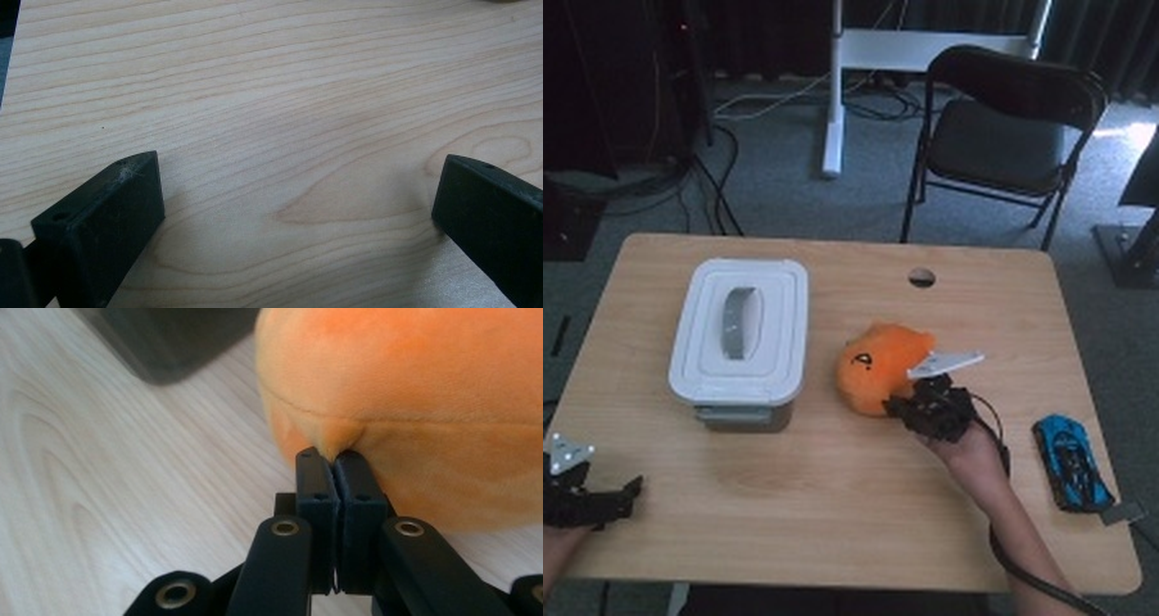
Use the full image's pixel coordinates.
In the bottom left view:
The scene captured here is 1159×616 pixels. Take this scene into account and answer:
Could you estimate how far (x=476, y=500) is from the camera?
0.116 metres

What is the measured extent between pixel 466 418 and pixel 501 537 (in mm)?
69

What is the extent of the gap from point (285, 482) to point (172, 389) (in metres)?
0.102

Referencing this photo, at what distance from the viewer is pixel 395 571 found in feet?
0.214

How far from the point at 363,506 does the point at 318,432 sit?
0.154 ft

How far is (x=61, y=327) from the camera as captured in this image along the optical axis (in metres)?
0.275

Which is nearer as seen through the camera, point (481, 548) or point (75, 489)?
point (481, 548)

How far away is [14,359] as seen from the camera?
265 millimetres

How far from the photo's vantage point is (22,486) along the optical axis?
0.206 metres

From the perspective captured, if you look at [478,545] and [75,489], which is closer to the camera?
[478,545]

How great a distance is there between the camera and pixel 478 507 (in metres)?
0.118

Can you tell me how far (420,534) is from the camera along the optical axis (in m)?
0.070

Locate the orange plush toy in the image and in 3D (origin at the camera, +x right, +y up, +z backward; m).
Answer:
(462, 391), at (0.066, 0.024, -0.111)

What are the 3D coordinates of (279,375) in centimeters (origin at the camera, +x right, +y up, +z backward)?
(0.3, 3.5, -13.6)

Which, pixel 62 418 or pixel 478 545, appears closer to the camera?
pixel 478 545

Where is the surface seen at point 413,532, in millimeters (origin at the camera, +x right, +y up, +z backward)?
(31, -16, -73)

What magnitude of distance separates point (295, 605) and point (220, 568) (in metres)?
0.115

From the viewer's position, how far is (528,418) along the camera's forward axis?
0.107 meters
